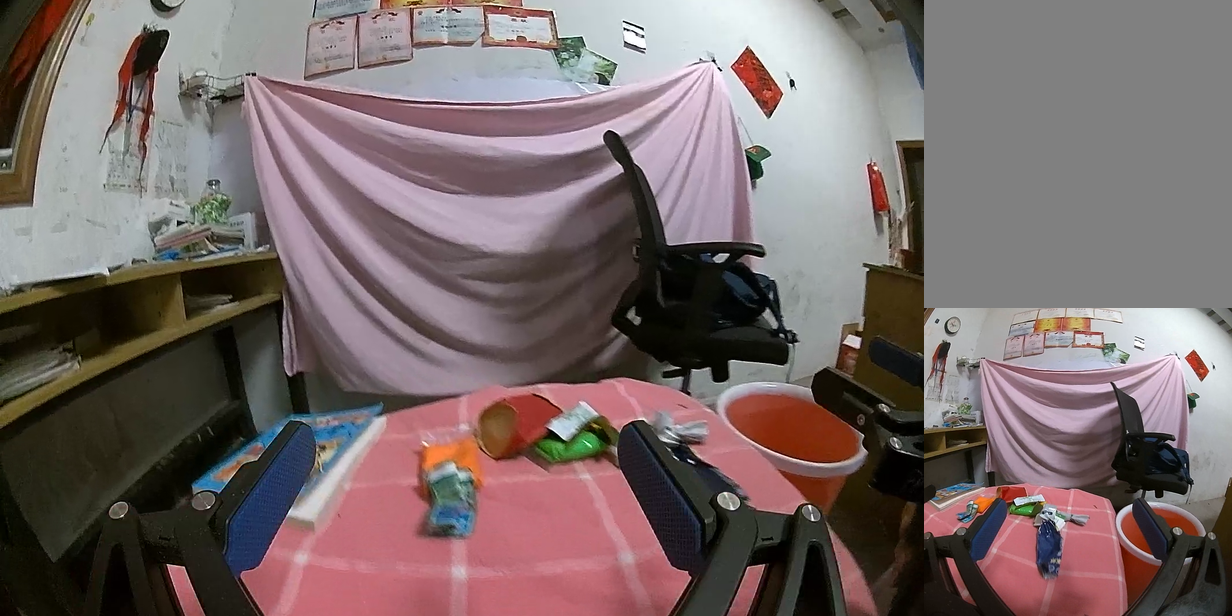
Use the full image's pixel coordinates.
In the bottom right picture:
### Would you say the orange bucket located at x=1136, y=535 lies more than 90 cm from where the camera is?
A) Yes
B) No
B

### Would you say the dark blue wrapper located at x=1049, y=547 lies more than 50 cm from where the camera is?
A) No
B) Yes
A

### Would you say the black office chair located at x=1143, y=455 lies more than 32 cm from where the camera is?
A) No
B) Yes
B

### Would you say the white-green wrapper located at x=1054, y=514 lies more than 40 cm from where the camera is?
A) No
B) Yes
A

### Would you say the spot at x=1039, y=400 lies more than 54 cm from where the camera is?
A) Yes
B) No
A

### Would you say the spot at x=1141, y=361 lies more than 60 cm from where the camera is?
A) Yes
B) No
A

